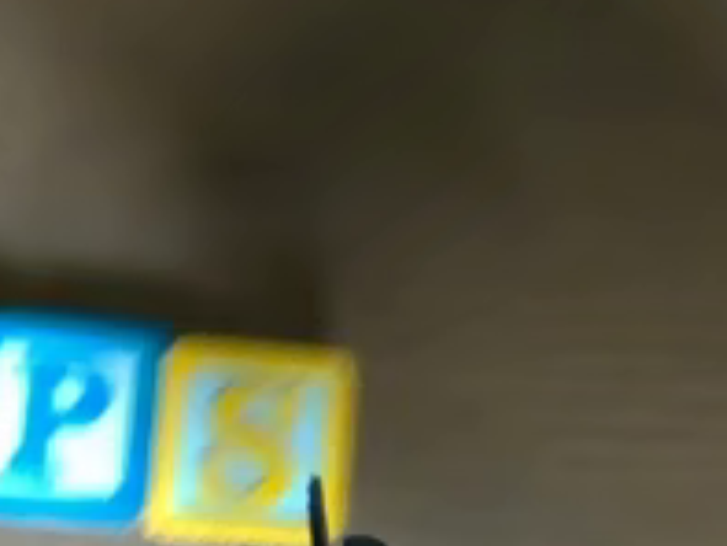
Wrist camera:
Pixel column 230, row 49: less than 60 centimeters from camera?
Answer:
Yes
Pixel column 75, row 444: less than 40 centimeters from camera?
Answer:
Yes
Pixel column 389, row 156: less than 60 centimeters from camera?
Answer:
Yes
